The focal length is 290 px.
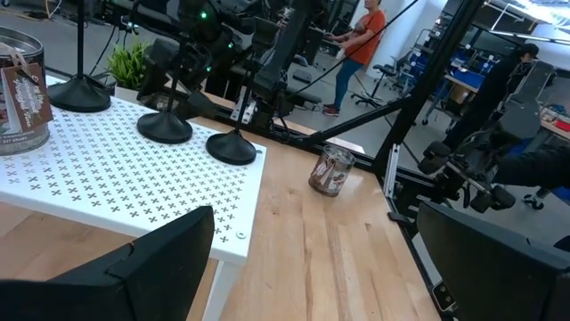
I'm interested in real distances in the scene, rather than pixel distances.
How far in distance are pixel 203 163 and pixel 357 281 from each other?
307 millimetres

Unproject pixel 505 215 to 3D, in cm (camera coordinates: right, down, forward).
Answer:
(227.4, 53.7, 297.2)

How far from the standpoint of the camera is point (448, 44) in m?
0.665

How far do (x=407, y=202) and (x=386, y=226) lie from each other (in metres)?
0.289

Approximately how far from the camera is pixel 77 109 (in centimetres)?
34.1

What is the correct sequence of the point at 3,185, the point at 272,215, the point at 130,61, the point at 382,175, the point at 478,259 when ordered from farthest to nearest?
the point at 382,175
the point at 130,61
the point at 272,215
the point at 3,185
the point at 478,259

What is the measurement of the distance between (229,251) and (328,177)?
39.3 cm

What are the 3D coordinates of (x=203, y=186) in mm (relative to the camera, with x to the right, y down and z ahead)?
(-90, 25, 310)

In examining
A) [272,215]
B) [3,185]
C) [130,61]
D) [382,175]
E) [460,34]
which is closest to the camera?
[3,185]

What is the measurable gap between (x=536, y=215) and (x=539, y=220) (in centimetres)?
12.6

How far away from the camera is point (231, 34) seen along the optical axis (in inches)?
13.74

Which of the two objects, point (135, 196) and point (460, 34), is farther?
point (460, 34)

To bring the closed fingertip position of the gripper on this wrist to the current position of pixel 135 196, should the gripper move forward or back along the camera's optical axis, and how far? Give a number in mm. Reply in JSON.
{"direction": "forward", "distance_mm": 155}

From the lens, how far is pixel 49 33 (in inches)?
121.25

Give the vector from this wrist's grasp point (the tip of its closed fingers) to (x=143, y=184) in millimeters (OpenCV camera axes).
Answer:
(-151, 1, 172)

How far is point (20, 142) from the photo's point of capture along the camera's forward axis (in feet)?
0.827

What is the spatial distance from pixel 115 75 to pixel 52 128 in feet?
1.094

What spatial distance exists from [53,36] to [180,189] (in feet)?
12.831

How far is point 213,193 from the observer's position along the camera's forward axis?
12.00 inches

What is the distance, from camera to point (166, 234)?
0.080 m

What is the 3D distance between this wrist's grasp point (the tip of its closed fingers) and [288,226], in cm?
41.4

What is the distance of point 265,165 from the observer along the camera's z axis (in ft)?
2.185

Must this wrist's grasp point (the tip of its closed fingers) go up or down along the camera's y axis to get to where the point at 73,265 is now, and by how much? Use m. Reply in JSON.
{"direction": "down", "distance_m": 0.097}

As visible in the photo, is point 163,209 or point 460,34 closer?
point 163,209

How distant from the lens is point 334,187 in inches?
24.89

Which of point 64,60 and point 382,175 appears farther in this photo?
point 64,60

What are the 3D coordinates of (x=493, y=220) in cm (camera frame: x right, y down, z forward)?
(200.8, 55.3, 277.3)
